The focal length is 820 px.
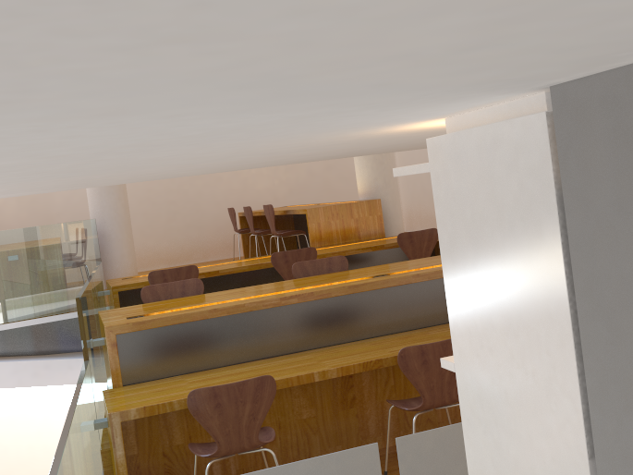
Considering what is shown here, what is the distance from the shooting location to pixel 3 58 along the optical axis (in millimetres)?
419

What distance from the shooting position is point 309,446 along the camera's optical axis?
4.44 meters

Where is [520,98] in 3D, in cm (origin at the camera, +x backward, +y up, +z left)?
(-108, 18, -27)

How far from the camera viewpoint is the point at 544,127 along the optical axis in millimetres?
994

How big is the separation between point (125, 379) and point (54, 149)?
3.40 metres

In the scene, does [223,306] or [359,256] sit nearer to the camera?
[223,306]

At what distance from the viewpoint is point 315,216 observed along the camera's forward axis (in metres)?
7.78

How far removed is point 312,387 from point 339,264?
120cm

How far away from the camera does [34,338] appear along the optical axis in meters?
7.23

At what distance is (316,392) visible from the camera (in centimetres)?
445

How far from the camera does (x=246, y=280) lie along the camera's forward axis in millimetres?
7537

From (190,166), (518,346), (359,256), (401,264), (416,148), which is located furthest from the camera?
(359,256)

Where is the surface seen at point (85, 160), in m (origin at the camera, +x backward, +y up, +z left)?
(-1.22, 0.11, 0.34)

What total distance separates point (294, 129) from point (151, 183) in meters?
10.0

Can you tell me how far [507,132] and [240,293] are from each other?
12.6 feet

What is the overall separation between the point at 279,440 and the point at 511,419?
132 inches

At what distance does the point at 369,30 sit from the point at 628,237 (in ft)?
1.71

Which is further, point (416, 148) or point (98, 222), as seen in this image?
point (98, 222)

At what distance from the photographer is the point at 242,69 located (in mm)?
550

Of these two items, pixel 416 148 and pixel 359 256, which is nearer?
pixel 416 148

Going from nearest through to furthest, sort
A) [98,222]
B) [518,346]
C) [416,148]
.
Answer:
[518,346], [416,148], [98,222]

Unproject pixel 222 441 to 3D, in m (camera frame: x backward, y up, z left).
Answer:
(-3.56, -0.87, 0.40)

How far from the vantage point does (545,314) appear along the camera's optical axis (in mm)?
1055
